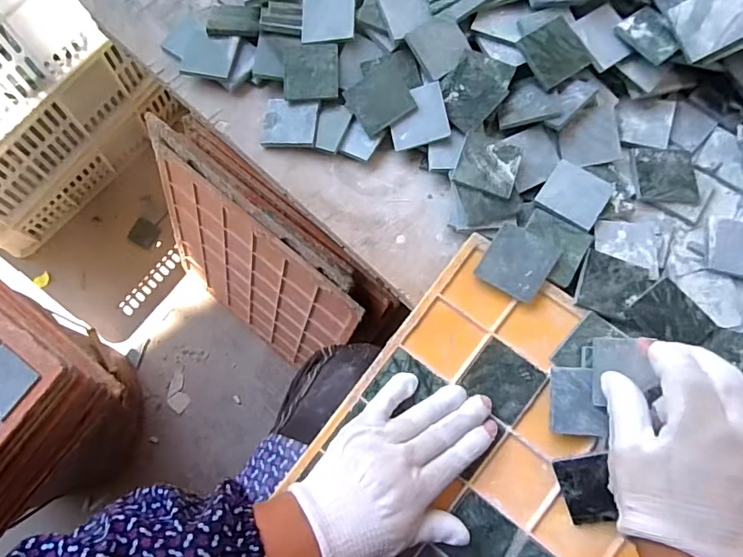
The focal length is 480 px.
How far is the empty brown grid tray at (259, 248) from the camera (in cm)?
71.3
